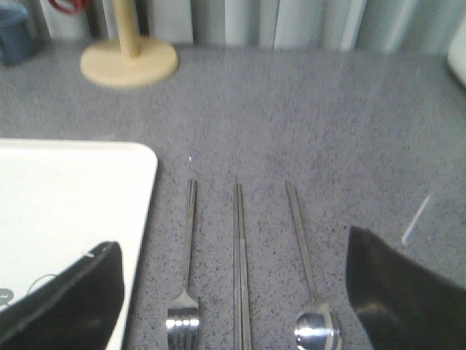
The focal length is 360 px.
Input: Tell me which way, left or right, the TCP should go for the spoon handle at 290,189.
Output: Right
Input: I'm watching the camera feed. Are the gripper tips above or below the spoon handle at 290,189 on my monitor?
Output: Below
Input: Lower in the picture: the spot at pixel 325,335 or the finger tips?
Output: The spot at pixel 325,335
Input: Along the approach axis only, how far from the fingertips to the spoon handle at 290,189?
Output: 10.2 inches
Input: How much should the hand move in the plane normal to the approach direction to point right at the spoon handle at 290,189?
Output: 2.3 inches to the right; 3.5 inches down
